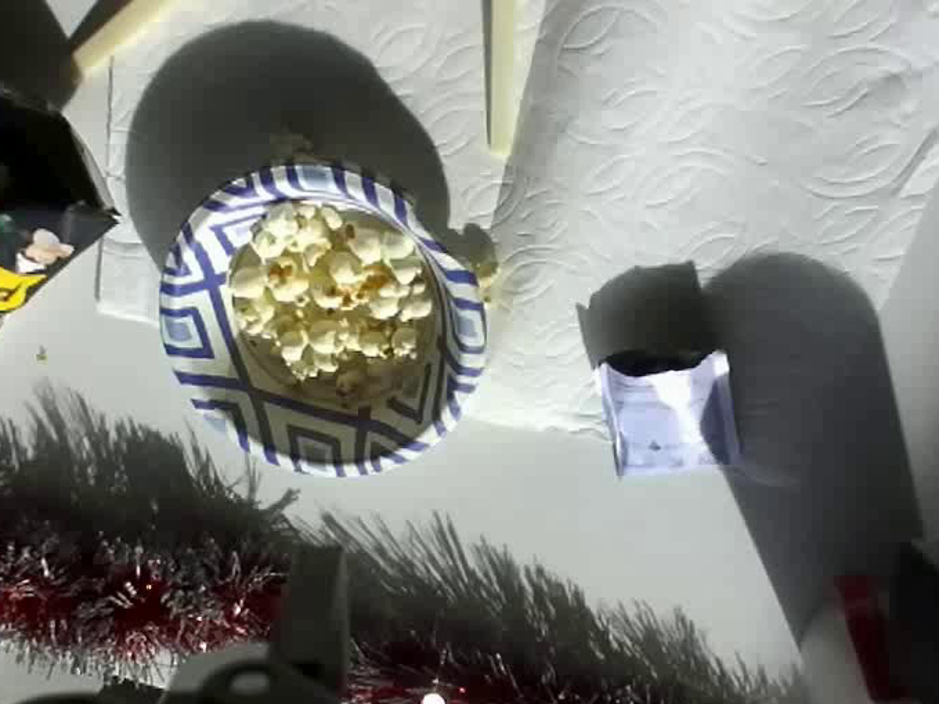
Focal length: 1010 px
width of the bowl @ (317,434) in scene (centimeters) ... 14.9
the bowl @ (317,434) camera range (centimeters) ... 49.9
